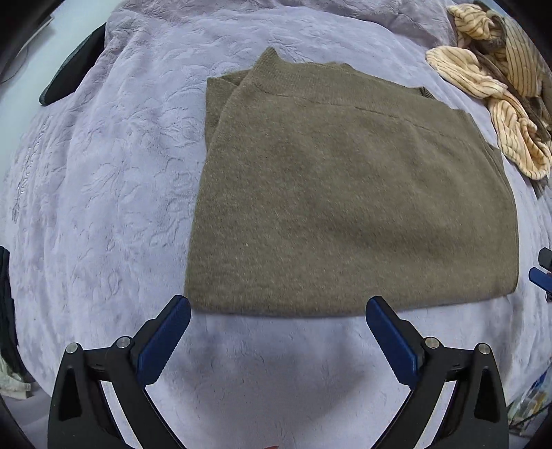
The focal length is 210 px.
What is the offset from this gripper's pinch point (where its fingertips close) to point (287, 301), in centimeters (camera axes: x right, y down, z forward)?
(0.9, 1.5, 2.5)

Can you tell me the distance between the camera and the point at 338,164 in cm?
17.4

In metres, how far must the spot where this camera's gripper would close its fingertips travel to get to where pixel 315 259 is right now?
0.050

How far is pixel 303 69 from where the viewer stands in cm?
19.7

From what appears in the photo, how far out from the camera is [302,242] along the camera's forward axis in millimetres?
169

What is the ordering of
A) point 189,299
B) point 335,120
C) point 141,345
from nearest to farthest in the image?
point 141,345 → point 189,299 → point 335,120

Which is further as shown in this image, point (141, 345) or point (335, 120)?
point (335, 120)

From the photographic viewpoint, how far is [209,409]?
0.146m

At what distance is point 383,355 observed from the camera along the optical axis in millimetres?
160

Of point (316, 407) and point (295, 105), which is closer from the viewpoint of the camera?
point (316, 407)

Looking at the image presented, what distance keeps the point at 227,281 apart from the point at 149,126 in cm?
19.2

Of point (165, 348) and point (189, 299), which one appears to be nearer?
point (165, 348)

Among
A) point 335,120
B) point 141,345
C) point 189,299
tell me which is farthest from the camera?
point 335,120

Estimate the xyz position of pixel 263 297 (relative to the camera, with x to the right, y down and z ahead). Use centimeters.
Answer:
(-1.0, 4.7, 15.6)

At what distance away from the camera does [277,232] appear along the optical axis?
16.7 cm

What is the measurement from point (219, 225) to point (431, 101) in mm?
323

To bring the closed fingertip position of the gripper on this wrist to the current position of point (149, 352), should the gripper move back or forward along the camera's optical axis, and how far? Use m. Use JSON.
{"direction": "back", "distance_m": 0.067}

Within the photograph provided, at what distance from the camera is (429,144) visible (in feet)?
0.592

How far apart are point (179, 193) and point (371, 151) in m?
0.183

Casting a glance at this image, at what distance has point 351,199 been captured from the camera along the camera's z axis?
16.8 cm

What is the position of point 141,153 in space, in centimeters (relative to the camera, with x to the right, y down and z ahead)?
(-14.3, -8.6, 18.3)

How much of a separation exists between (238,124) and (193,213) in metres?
0.089

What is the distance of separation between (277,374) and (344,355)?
0.061 m

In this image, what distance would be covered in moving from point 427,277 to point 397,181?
0.313ft

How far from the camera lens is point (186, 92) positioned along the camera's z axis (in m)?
0.196

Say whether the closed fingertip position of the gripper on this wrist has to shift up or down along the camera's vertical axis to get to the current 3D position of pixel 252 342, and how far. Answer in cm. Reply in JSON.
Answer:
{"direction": "down", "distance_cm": 5.6}

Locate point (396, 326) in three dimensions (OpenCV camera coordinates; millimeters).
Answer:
(55, 41, 79)
